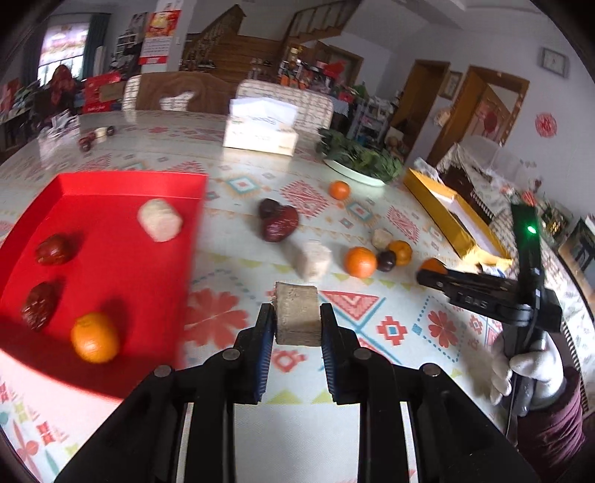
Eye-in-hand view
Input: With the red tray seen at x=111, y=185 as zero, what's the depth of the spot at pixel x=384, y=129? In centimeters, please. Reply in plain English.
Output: The range offset of the spot at pixel x=384, y=129 beyond the red tray seen at x=111, y=185 is 323.2 cm.
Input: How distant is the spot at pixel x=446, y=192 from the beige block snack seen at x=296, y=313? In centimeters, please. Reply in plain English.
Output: As the crow flies, the beige block snack seen at x=296, y=313 to the spot at pixel x=446, y=192 is 72.0 cm.
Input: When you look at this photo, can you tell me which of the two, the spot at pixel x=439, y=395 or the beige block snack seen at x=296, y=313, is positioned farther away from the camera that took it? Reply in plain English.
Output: Of the spot at pixel x=439, y=395 and the beige block snack seen at x=296, y=313, the one with the larger depth is the beige block snack seen at x=296, y=313.
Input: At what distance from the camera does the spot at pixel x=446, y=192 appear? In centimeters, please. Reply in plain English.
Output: The spot at pixel x=446, y=192 is at a depth of 60.3 cm.
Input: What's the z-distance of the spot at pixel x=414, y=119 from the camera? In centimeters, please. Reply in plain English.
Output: The camera sees the spot at pixel x=414, y=119 at a depth of 280.4 cm.
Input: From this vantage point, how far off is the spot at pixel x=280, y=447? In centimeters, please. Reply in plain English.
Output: The distance from the camera to the spot at pixel x=280, y=447 is 10.7 cm.
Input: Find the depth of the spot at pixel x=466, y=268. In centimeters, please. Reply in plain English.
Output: Along the camera's viewing axis, the spot at pixel x=466, y=268 is 34.5 cm out.
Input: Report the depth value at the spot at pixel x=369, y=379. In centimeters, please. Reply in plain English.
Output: The camera is separated from the spot at pixel x=369, y=379 by 6.2 cm.
